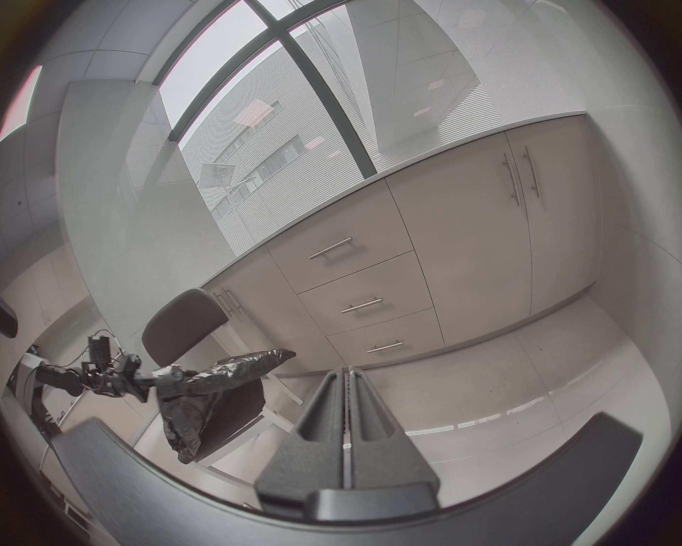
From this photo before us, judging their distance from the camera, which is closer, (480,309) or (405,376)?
(480,309)

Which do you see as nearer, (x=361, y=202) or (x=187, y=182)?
(x=361, y=202)

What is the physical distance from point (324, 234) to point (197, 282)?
3.394 ft

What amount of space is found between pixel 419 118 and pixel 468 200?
0.63 meters

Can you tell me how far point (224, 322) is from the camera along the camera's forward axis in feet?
2.18

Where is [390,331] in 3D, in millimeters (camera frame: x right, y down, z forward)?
(185, 222, 667)

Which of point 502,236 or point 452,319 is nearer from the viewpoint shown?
point 502,236

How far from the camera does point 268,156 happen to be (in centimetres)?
91.8

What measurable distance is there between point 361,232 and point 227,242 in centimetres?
125.1

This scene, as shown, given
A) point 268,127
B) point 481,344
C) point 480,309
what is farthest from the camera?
point 268,127

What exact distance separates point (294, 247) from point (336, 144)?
606 millimetres

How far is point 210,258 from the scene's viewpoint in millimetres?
1167

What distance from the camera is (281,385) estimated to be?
80.0cm

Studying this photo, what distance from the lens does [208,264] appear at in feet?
3.73

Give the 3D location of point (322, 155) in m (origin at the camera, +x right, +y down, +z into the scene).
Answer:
(-0.096, -0.601, 0.850)

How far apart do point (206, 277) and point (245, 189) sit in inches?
25.67

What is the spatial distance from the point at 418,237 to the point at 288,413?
1.06 metres

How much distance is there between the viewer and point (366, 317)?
0.66m

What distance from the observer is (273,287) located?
2.274ft

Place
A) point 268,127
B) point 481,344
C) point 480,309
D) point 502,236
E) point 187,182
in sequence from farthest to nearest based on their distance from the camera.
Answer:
point 187,182 > point 268,127 > point 481,344 > point 480,309 > point 502,236

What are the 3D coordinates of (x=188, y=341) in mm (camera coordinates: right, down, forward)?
(-625, 281, 587)

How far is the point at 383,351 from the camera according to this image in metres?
0.72

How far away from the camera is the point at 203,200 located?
3.926 feet
